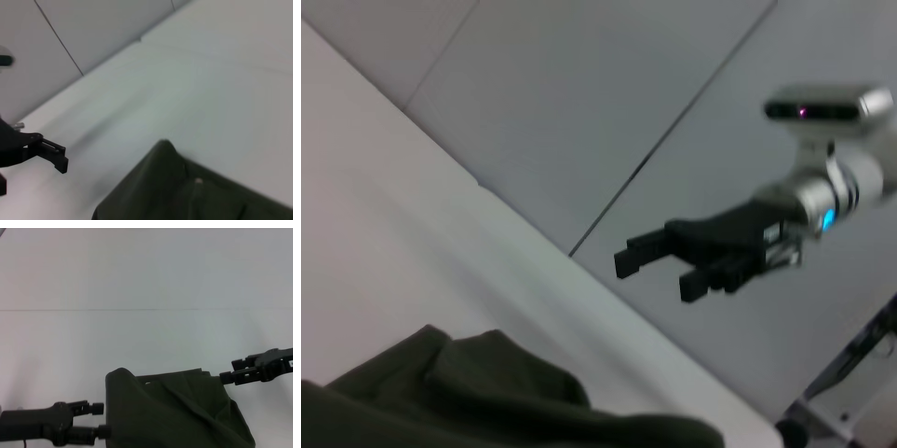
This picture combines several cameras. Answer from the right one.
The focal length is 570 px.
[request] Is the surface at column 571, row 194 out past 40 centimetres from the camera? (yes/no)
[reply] Yes.
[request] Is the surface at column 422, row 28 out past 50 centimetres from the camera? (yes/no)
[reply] Yes.
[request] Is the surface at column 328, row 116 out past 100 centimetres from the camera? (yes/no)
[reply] No.
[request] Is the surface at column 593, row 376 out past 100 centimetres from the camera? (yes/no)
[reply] No.
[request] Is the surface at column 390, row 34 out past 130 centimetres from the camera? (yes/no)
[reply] No.
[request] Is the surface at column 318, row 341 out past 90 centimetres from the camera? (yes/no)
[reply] No.
